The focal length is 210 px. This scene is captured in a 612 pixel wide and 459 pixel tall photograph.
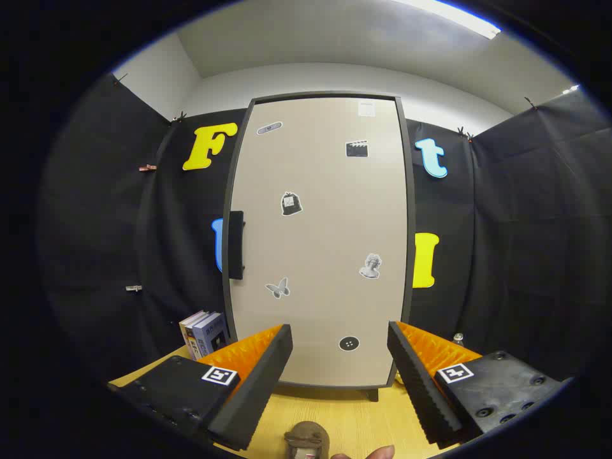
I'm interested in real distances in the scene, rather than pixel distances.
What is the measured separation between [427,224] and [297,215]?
0.817 meters

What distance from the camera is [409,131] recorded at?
37.96 inches

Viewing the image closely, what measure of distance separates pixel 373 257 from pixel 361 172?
190 mm

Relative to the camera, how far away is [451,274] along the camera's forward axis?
897mm

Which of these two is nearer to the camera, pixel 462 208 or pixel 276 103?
pixel 276 103

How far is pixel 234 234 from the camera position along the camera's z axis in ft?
1.331

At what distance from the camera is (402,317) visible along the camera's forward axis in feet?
1.120

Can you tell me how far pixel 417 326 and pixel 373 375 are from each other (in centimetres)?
72.6

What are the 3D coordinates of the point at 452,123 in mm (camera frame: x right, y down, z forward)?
(926, -840, 967)

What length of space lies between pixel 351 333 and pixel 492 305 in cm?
80.4

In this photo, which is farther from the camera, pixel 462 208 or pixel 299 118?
pixel 462 208

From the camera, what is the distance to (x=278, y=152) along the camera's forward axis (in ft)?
1.391

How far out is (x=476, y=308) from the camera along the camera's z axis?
0.699 m

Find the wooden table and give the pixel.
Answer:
(348, 414)

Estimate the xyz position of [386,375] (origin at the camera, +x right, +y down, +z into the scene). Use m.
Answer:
(0.166, 0.385, 0.340)

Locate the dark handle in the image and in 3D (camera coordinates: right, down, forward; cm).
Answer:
[236,245], at (-13.9, 3.6, 40.2)

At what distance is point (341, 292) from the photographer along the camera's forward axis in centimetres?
37.3

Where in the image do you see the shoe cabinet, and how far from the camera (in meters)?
(320,241), 0.388 meters

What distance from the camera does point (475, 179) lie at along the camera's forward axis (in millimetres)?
855

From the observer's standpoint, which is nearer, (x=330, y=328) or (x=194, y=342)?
(x=330, y=328)
